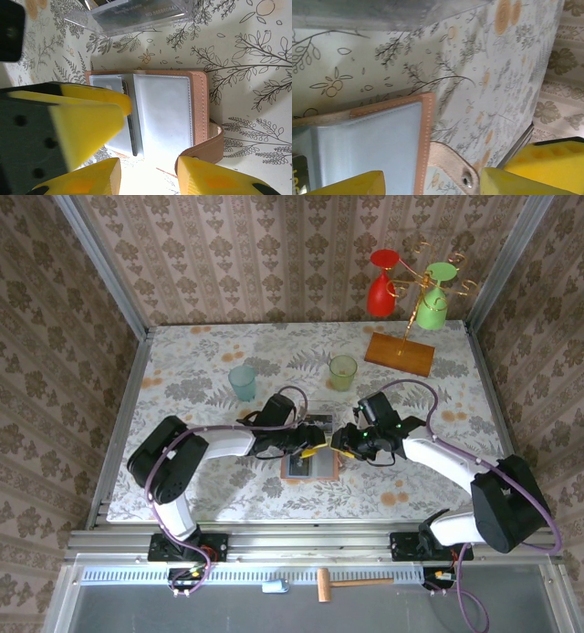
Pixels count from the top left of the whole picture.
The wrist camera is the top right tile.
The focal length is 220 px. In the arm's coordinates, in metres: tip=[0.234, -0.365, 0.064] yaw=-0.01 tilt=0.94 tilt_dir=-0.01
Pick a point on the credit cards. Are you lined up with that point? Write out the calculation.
Credit cards: at (294, 180)
Spot straight below the gripper: (376, 149)
Gap right in the picture ~ -0.038 m
Gap up in the picture ~ 0.010 m (measured in the arm's xy plane; from this camera angle, the point appears below the landing spot)
Picture right, in the arm's axes = (cos(yaw), sin(yaw)) = (cos(-0.01), sin(-0.01)) = (1.000, -0.010)
Picture up, in the arm's axes = (-sin(yaw), cos(yaw)) = (0.010, 1.000)
Move = gap right * picture right + gap up * picture up = -0.038 * (1.000, -0.010) + 0.010 * (0.010, 1.000) = (-0.038, 0.010) m
Target = tip + move = (0.234, -0.365) + (-0.038, 0.010) = (0.196, -0.355) m
Length of the move = sqrt((-0.038)**2 + 0.010**2) = 0.039 m
Lined up (within 0.02 m)? 0.039 >= 0.02, so no
